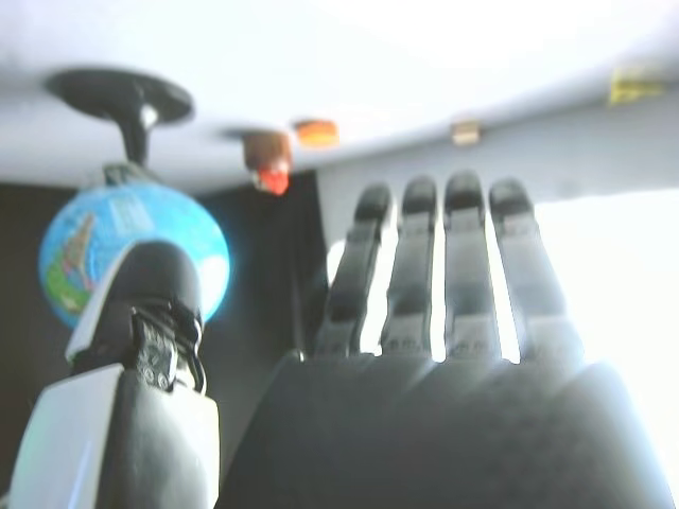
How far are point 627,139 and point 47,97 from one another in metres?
0.621

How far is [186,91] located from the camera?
32.5 cm

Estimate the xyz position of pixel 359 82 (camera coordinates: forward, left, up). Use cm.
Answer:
(33.2, 0.2, 17.6)

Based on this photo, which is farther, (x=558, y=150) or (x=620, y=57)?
(x=558, y=150)

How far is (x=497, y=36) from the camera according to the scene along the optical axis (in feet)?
0.871

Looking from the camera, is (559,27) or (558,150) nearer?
(559,27)

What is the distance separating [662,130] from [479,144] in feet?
0.675

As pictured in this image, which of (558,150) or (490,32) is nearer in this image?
(490,32)

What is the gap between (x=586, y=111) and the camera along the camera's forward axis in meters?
0.395

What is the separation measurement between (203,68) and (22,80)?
0.161 m

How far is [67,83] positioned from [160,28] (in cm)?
13.6

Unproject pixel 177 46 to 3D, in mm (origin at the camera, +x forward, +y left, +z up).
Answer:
(252, 143, 165)

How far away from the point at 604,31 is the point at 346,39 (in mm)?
210

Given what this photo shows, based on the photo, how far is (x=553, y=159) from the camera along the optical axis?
1.382ft

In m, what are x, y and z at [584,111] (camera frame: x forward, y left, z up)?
(0.396, -0.272, 0.178)

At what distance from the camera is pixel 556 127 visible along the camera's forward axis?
415 mm

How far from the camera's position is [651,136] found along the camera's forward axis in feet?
1.194

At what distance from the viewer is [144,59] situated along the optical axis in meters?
0.265

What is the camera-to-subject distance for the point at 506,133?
44.7 cm

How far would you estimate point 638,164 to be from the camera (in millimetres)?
375

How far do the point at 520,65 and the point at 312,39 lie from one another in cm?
19.7
